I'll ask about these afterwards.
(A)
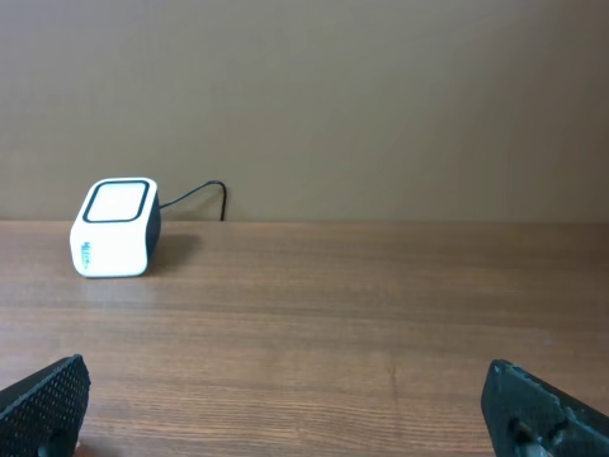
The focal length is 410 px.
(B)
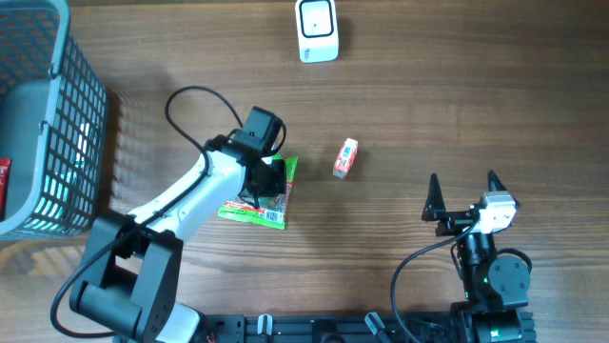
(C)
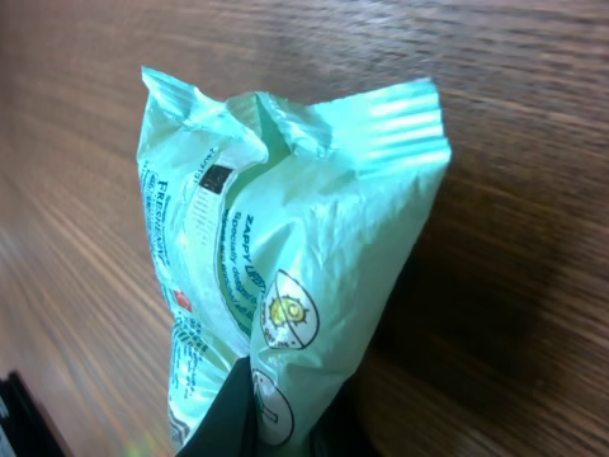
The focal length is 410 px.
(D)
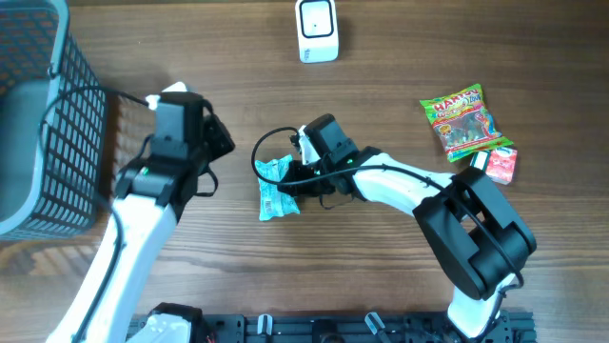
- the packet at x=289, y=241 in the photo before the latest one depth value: 6.3 centimetres
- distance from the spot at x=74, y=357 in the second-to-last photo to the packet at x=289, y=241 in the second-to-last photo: 25.3 centimetres
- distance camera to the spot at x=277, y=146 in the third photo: 7.6 centimetres
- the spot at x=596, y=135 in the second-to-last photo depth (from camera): 6.7 centimetres
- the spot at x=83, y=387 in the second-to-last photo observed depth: 25.3 centimetres
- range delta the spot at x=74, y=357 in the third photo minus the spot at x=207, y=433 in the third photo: 19.4 centimetres
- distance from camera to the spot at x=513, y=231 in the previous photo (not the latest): 7.8 centimetres
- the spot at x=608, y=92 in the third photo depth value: 6.5 centimetres
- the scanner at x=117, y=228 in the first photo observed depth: 47.0 centimetres
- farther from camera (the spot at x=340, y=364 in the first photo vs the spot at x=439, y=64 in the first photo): The spot at x=439, y=64 in the first photo
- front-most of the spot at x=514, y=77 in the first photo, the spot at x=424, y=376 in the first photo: The spot at x=424, y=376 in the first photo
